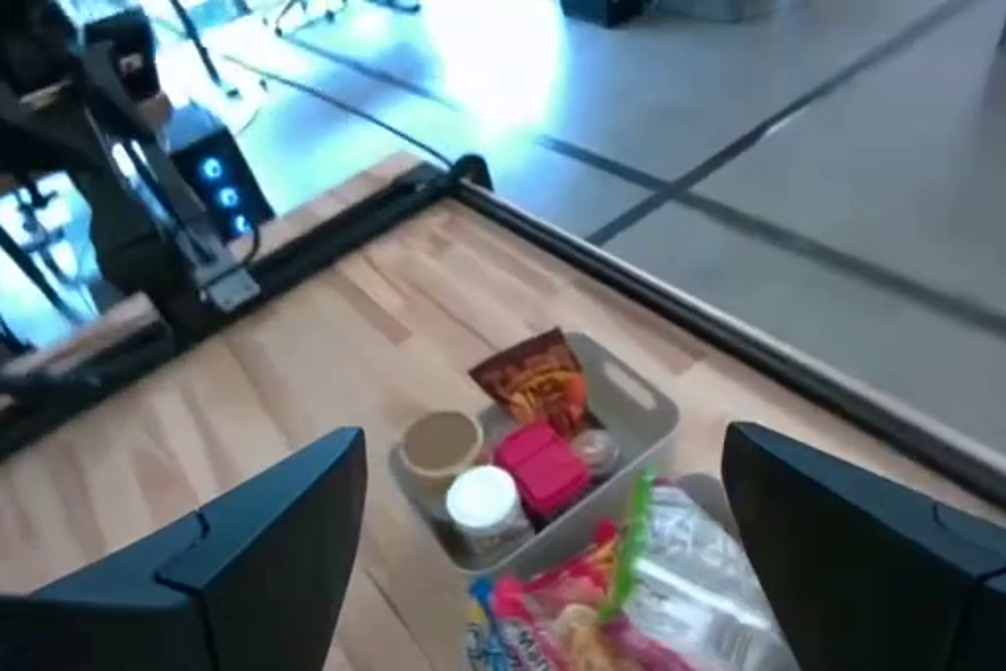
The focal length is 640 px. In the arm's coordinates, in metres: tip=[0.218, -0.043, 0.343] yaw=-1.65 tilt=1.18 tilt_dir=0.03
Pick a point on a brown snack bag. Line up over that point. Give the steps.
Brown snack bag: pixel (527, 375)
Spot straight below the gripper: below the image
Offset right in the image ≈ -0.056 m
Offset up in the image ≈ 0.276 m
Image right, in the arm's axes = (cos(yaw), sin(yaw)) = (cos(-1.65), sin(-1.65)) = (-0.079, -0.997)
Image up, in the arm's axes = (-sin(yaw), cos(yaw)) = (0.997, -0.079)
Move = offset right × image right + offset up × image up = -0.056 × (-0.079, -0.997) + 0.276 × (0.997, -0.079) = (0.280, 0.034) m
Goal = tip + move = (0.218, -0.043) + (0.280, 0.034) = (0.498, -0.009) m
Length of the move = √(0.280² + 0.034²) = 0.282 m
Lined up before the move (within 0.02 m)? 0.282 ≥ 0.02, so no
